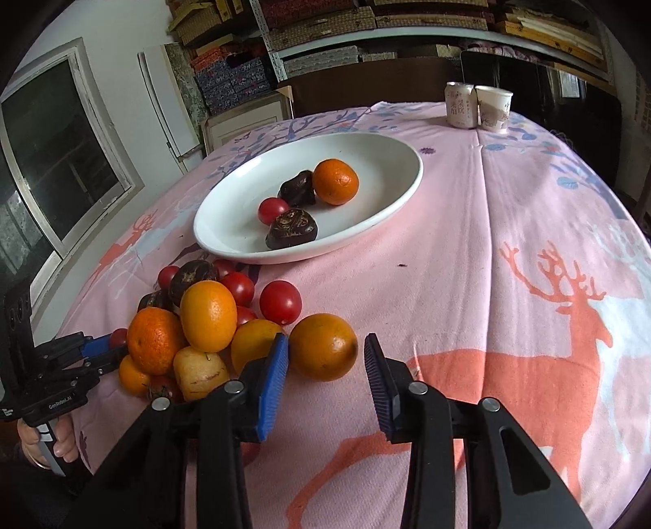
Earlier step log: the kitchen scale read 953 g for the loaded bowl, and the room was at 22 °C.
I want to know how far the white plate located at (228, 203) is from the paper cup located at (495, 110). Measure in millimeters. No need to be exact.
~473 millimeters

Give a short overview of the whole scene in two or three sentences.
A table covered with a pink patterned cloth holds a white oval plate and a heap of round fruits and vegetables, with two small containers near the far edge. Black gripper jaws reach in from the bottom, and another gripper held by a hand is at the left. Behind the table are a window and shelves filled with baskets and boxes.

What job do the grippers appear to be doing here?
They seem to be moving produce between the pile and the plate.

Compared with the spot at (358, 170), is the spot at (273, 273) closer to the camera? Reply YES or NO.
YES

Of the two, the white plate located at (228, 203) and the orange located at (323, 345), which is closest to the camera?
the orange

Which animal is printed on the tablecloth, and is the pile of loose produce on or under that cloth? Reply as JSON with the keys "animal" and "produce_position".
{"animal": "deer", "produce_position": "on"}

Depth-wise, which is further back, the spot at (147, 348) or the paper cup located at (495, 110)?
the paper cup located at (495, 110)

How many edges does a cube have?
A cube has twelve edges.

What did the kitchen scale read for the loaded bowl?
953 g

